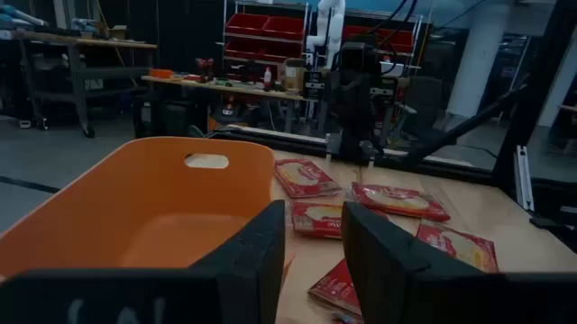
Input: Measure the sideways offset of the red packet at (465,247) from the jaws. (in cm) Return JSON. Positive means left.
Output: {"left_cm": -24.1}
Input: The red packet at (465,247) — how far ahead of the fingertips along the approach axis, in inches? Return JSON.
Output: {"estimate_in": 10.0}
